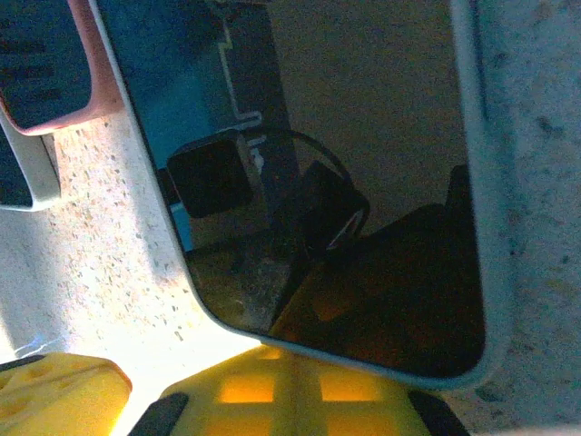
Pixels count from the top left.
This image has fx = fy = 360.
Input: Estimate the camera's range to the surface at (274, 323). No need to be exact. Say it as you would aloud.
Output: seventy-eight millimetres
Input: From the camera's point of view, is the surface at (54, 15) more than 200 millimetres away? (yes/no)
Output: no
Input: Range to the surface at (223, 172)? No need to be exact. Say it as you would aloud.
Output: seventy-three millimetres
